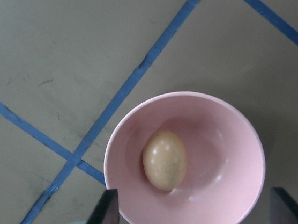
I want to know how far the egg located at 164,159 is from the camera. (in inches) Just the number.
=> 9.4
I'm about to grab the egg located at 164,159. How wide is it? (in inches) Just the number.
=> 1.7
